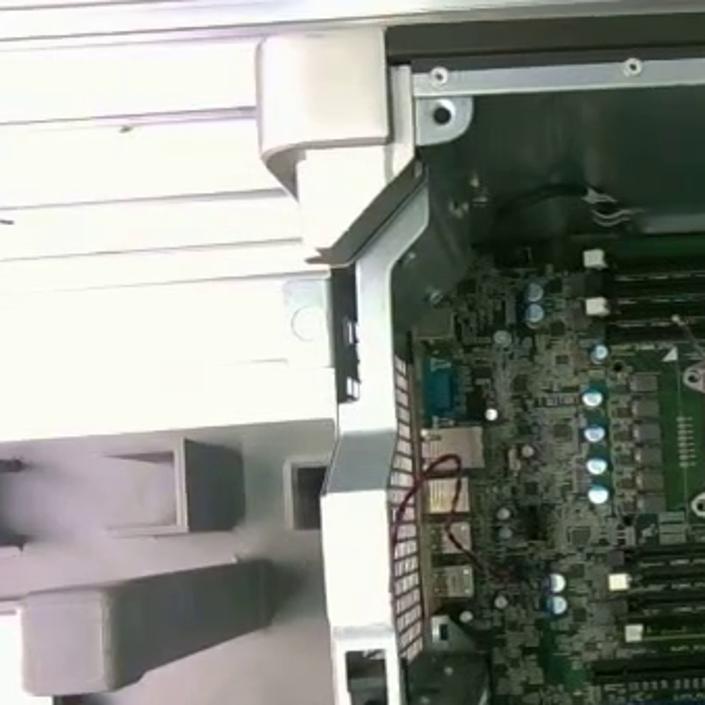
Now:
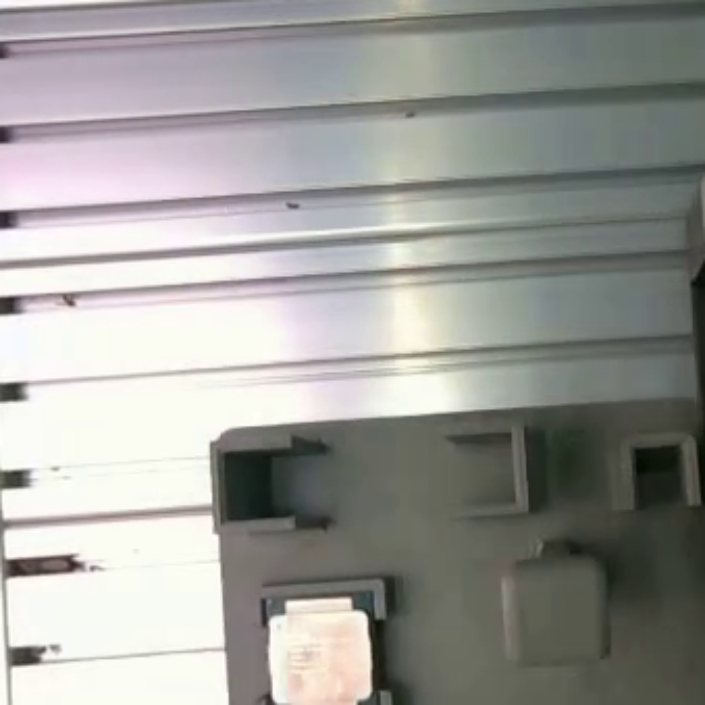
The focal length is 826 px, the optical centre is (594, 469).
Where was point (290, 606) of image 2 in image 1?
out of view
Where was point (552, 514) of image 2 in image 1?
[247, 531]
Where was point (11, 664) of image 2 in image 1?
out of view
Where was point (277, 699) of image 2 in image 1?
out of view
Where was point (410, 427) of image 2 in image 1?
[106, 445]
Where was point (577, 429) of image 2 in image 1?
[272, 447]
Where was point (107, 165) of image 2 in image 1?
out of view
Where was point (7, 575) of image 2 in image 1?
out of view
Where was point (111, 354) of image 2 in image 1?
out of view
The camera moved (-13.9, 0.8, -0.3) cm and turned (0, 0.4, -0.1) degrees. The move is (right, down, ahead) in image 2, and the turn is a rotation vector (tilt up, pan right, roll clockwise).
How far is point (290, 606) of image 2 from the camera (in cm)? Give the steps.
In image 1: out of view, so can't triangulate
Estimated depth ~ 35.0 cm
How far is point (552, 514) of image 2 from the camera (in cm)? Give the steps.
In image 1: (247, 531)
Lens distortion: small
Without the rotation = (247, 531) rotated by (0, -0.4, 0.1) degrees = (240, 531)
Shift in x = 240 - 552 = -312 px
Pixels from centre = 240 - 594 = -354 px
Depth = (focal length * move right - pixels from centre * move ahead) / shift = (826 * (-13.9) - (-354) * (-0.3)) / (-312) = (-11481.4 - 106.2) / (-312) = -11587.6 / (-312) = 37.1 cm
